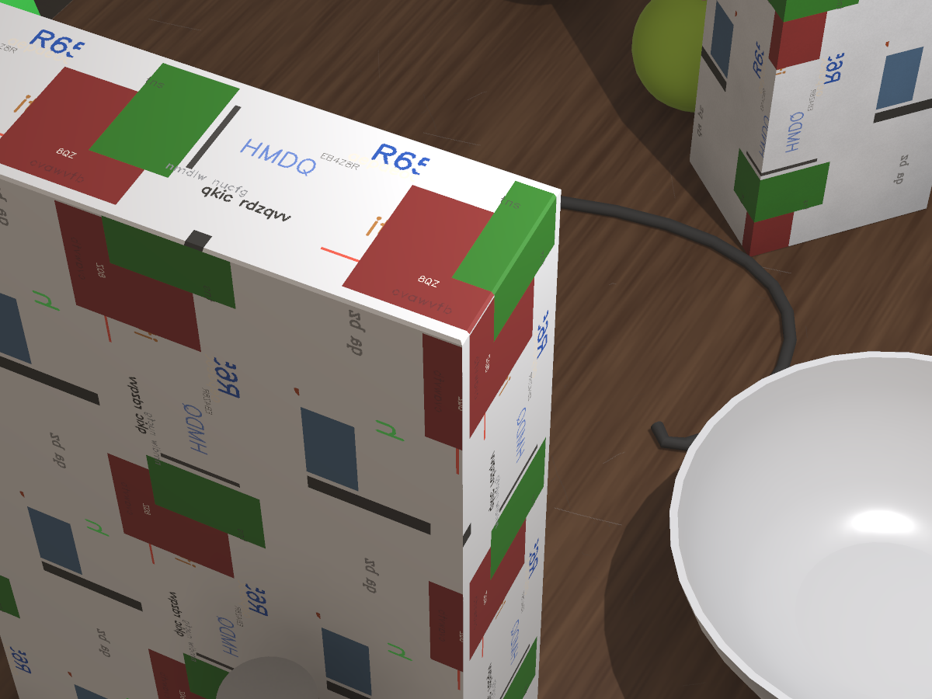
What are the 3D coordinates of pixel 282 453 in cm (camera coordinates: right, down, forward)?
(-5.0, 2.8, 57.7)

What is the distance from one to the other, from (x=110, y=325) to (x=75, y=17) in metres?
0.516

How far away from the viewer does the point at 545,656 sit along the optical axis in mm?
808

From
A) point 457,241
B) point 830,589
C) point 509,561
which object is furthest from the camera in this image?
point 830,589

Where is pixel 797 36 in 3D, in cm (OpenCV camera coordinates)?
(13.3, -12.5, 85.0)

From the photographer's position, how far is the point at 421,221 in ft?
1.749

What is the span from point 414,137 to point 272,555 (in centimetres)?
41.0

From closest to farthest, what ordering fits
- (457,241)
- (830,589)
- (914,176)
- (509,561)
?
(457,241), (509,561), (830,589), (914,176)

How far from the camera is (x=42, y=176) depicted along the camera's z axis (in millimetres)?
544

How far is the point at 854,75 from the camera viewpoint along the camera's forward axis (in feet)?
2.884

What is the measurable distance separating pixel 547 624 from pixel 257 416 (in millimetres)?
278

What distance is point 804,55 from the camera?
0.859 meters

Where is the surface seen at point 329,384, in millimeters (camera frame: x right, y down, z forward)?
(-35, 9, 544)

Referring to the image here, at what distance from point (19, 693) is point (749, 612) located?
27.4cm

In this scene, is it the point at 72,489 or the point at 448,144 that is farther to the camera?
the point at 448,144

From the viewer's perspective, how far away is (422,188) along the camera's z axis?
54.1 cm

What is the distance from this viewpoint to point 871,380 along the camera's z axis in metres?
0.834

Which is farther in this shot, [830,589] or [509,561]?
[830,589]

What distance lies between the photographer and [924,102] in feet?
2.978

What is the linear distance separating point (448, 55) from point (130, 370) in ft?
1.581

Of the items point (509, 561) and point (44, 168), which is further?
point (509, 561)

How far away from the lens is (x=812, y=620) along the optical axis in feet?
2.672

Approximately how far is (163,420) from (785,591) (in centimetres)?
31.8
